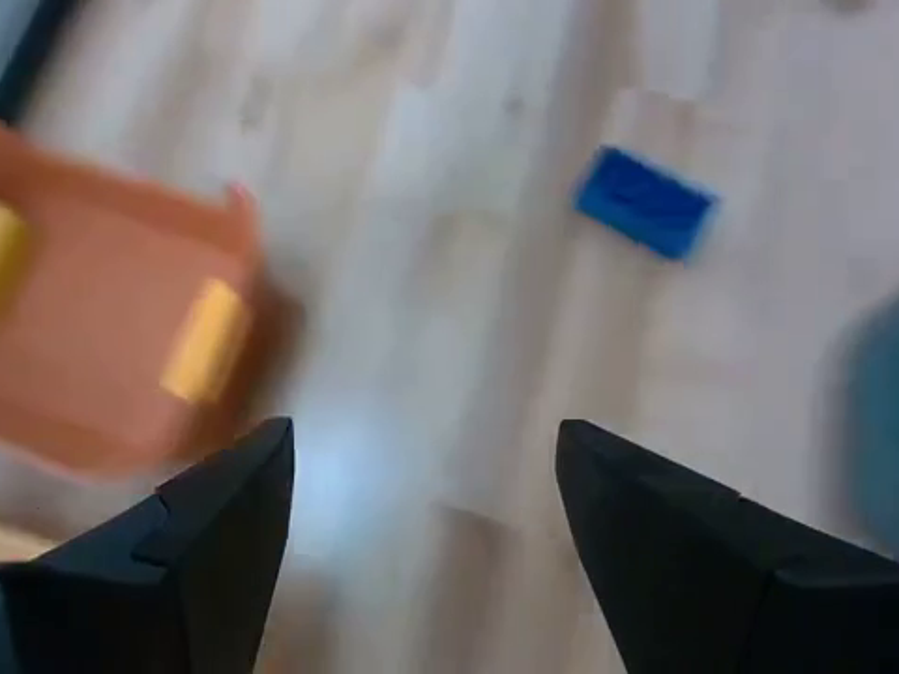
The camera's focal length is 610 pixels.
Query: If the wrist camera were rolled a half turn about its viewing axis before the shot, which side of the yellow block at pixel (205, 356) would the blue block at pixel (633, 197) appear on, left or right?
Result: Left.
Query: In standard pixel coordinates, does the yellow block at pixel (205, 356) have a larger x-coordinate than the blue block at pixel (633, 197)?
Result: No.
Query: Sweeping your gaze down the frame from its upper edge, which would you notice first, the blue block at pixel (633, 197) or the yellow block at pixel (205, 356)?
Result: The blue block.
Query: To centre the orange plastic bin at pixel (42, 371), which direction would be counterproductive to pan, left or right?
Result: Right.
